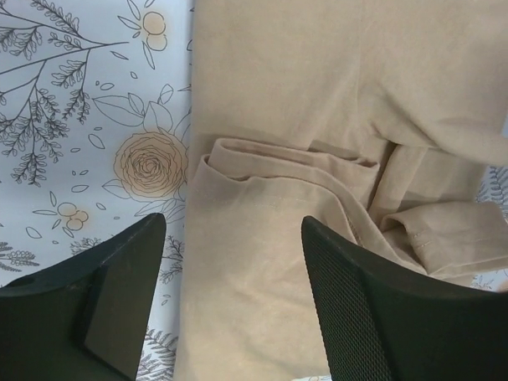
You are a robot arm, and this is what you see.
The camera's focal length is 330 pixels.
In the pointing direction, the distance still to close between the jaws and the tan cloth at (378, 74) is 0.08m.
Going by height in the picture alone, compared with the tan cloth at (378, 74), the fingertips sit lower.
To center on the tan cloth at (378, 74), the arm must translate right.
